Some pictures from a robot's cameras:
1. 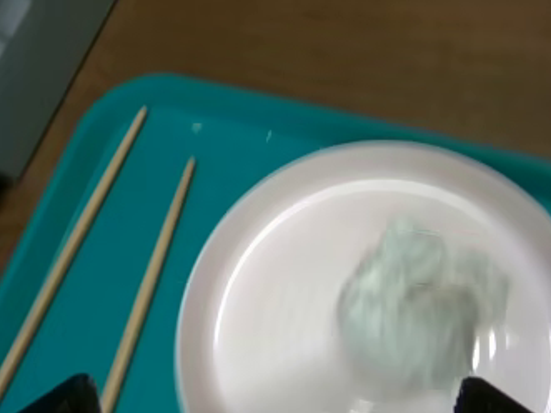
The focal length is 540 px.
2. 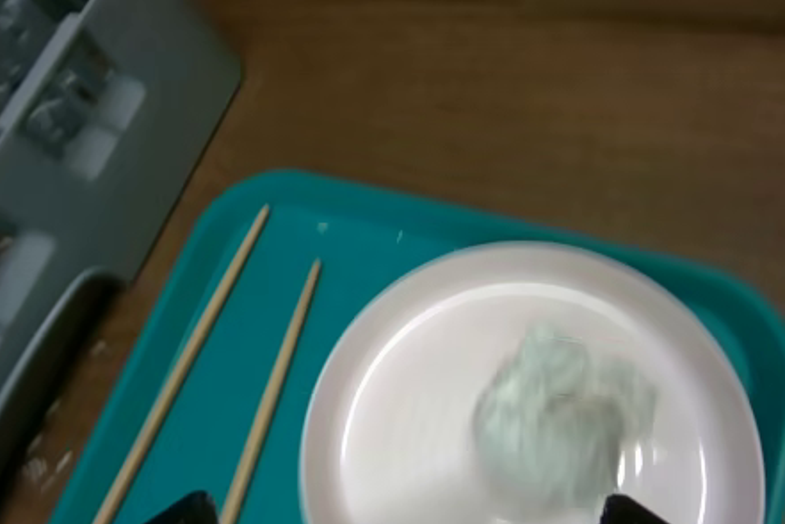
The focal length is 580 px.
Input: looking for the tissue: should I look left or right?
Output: right
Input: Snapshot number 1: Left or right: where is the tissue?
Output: right
